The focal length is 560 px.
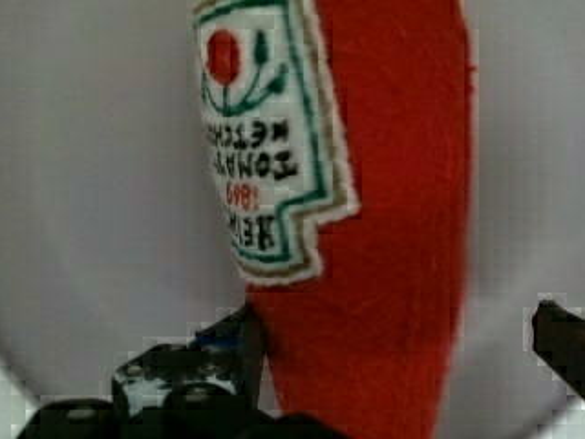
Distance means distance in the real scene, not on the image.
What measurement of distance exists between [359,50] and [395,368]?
8.3cm

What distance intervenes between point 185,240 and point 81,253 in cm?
3.1

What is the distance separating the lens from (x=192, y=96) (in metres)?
0.166

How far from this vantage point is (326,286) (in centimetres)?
14.2

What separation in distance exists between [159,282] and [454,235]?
0.086 metres

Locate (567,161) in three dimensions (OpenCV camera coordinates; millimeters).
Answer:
(85, -18, 175)

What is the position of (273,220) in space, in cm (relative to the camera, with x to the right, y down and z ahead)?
(-0.5, 0.0, 13.7)

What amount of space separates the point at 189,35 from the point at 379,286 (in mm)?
90

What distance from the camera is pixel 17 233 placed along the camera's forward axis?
16.5 cm

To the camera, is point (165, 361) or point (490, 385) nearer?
point (165, 361)

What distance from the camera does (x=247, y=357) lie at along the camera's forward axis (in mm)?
119

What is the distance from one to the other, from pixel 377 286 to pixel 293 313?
2.3cm

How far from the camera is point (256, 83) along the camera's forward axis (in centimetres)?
12.6

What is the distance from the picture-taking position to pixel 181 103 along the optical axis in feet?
0.543

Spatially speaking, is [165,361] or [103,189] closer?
[165,361]

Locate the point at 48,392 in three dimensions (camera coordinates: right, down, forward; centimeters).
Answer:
(-7.3, 5.2, 16.9)

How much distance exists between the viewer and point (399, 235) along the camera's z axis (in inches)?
5.46

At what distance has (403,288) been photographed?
0.473 ft

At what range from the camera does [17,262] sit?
166mm
